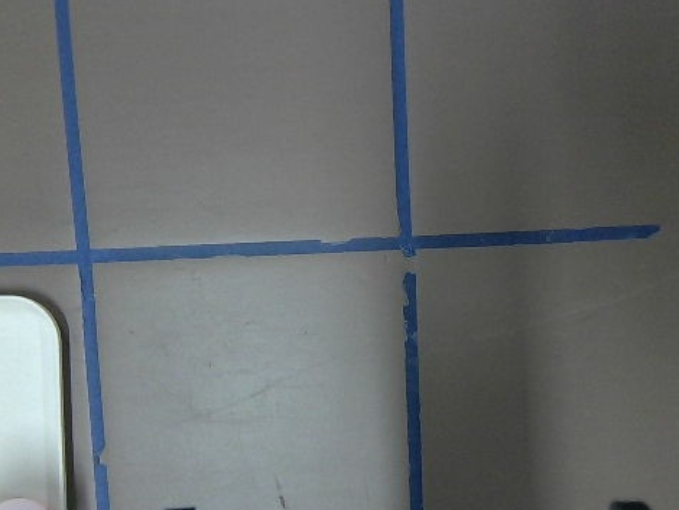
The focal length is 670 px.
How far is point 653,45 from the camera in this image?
0.48 metres

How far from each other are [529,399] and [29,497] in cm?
38.9

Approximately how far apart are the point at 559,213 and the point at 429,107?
12.3 centimetres

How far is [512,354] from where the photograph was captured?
0.50m

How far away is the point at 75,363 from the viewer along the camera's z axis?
0.51 meters

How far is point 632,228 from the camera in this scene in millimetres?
491

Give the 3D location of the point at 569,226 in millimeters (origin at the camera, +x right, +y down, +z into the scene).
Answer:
(170, -21, 492)

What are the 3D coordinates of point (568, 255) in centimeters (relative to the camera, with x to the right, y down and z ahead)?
(16.9, 0.0, 49.3)

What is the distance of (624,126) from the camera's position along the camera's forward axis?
1.597 ft

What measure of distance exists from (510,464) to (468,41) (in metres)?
0.32

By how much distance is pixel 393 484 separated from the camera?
0.51 metres

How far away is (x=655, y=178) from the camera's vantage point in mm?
488

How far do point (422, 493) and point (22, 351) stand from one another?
322 mm

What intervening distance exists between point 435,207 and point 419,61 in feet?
0.35

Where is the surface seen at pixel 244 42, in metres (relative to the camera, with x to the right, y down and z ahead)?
(-0.068, -0.153, 0.490)

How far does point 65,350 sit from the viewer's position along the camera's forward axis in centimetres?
50.7

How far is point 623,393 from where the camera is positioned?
0.50 meters

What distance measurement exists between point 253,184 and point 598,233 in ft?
0.84
